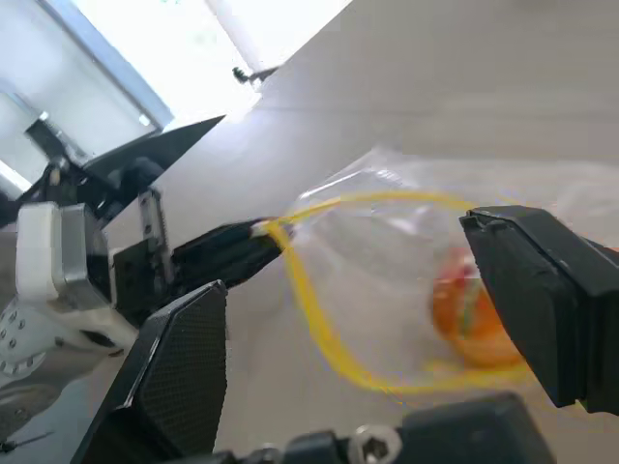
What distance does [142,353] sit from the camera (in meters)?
0.073

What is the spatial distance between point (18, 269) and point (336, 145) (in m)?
0.307

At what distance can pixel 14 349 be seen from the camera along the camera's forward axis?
0.200 m

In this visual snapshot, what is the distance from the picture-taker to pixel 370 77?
1.659 feet

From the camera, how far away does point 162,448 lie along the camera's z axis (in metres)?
0.065

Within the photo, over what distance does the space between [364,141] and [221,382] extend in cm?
33.4

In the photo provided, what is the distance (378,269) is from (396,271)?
12 millimetres

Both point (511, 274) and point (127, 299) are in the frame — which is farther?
point (127, 299)

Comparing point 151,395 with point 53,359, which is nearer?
point 151,395

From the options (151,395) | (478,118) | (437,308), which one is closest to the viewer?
(151,395)

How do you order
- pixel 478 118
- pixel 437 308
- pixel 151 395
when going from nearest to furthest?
pixel 151 395
pixel 437 308
pixel 478 118

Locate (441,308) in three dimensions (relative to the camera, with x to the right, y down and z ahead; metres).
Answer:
(0.068, 0.039, 0.190)

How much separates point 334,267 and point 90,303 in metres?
0.150

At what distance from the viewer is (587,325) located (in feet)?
0.198

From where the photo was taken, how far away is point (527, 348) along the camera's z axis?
75mm

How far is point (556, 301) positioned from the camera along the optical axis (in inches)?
2.45

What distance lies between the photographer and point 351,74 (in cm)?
53.5

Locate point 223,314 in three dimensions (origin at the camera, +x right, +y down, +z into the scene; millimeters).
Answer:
(-22, 22, 102)

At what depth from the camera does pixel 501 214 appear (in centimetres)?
8.6

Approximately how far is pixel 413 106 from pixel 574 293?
0.383m

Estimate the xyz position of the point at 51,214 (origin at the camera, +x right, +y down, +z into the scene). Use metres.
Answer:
(-0.110, -0.007, 0.165)

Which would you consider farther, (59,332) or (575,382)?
(59,332)

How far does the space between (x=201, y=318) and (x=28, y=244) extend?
11.4cm
